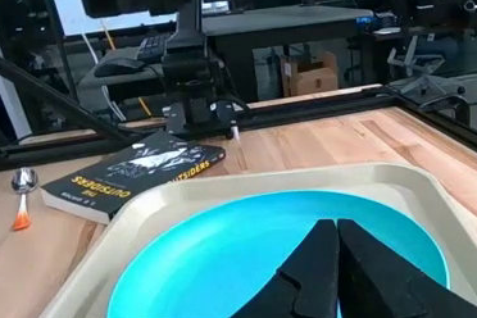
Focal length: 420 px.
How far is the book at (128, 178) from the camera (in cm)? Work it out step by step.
Actual size ~ 21.3 cm
Endpoints: (63, 210), (201, 145)
Apparent size = sqrt((201 - 63)**2 + (210 - 145)**2) = 153 px
Depth = focal length * actual size / apparent size = 420 * 21.3 / 153 = 58.5 cm
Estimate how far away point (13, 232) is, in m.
0.480
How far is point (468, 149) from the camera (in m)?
0.572
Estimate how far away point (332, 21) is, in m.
1.108
